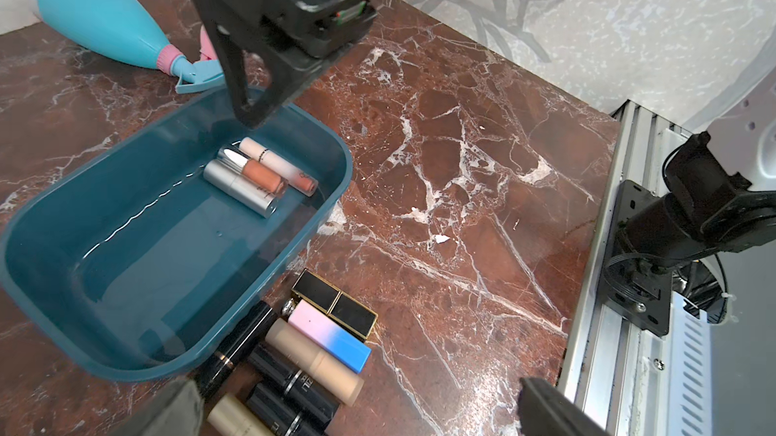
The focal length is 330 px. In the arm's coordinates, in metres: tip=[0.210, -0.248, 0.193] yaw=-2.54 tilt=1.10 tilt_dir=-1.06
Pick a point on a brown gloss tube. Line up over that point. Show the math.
Brown gloss tube: pixel (336, 377)
Where the gripper would land: (312, 435)
Gap right in the picture ≈ 0.015 m
Gap up in the picture ≈ 0.036 m
Picture right, in the arm's axes = (cos(yaw), sin(yaw)) = (cos(-2.54), sin(-2.54)) = (-0.824, -0.566)
Picture up, in the arm's axes = (-sin(yaw), cos(yaw)) = (0.566, -0.824)
Move = gap right × picture right + gap up × picture up = 0.015 × (-0.824, -0.566) + 0.036 × (0.566, -0.824) = (0.008, -0.038) m
New position = tip + move = (0.210, -0.248) + (0.008, -0.038) = (0.218, -0.286) m
Length of the move = √(0.008² + (-0.038)²) = 0.039 m
Lined up before the move (within 0.02 m)? 0.039 ≥ 0.02, so no
